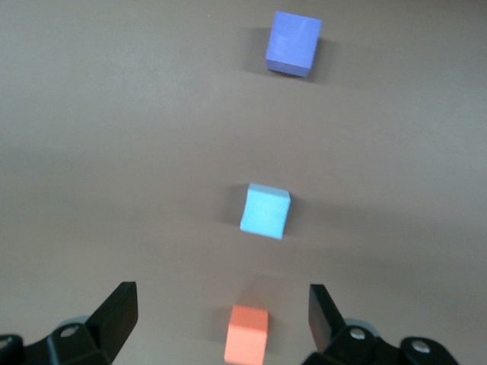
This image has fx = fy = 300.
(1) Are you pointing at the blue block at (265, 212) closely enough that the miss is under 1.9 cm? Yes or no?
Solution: No.
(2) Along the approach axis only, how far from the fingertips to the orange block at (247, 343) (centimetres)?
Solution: 27.1 cm.
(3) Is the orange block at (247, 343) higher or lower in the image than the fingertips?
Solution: Lower.
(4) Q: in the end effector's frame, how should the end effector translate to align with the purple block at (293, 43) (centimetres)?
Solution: Right by 7.5 cm, up by 21.4 cm.
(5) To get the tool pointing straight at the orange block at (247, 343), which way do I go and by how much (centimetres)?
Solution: Right by 1.7 cm, down by 22.4 cm.
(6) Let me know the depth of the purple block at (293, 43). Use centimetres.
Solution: 37.7 cm.
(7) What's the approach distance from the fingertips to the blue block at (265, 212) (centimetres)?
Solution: 25.8 cm.
